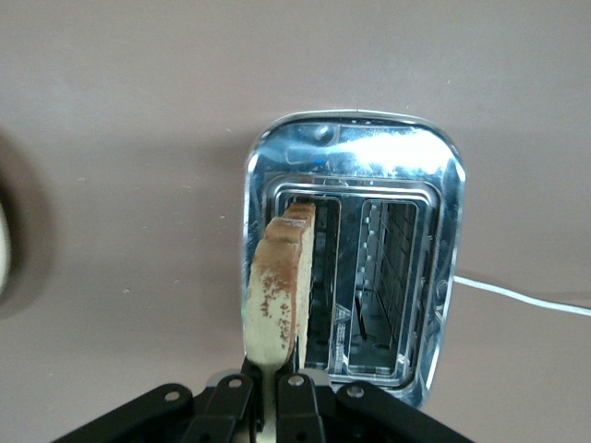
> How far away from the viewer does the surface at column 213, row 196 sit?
0.433m
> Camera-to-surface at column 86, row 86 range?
0.410m
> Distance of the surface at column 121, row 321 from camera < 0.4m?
no
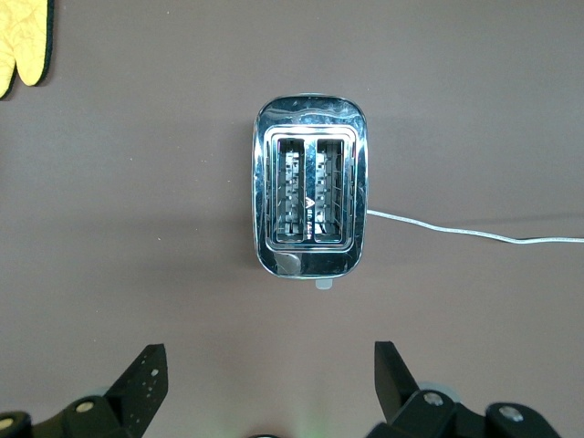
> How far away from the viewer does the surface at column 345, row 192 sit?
0.480m
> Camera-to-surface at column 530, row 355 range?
0.706m
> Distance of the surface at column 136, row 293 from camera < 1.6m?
yes
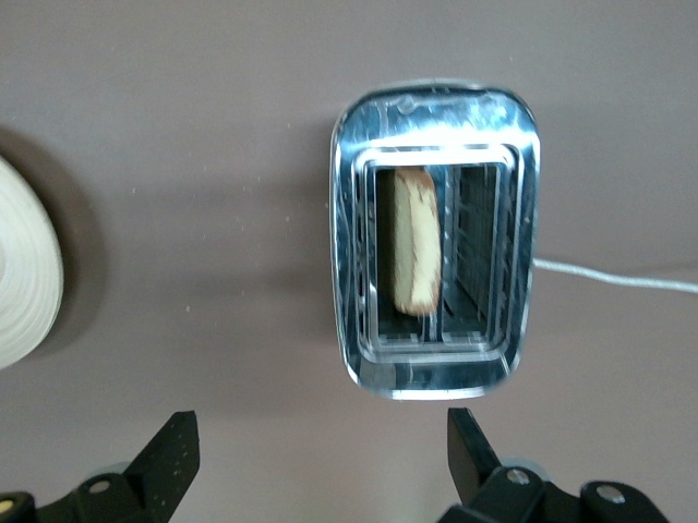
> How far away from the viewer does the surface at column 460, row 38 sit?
0.439m
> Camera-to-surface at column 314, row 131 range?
0.467m
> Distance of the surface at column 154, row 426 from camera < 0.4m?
no
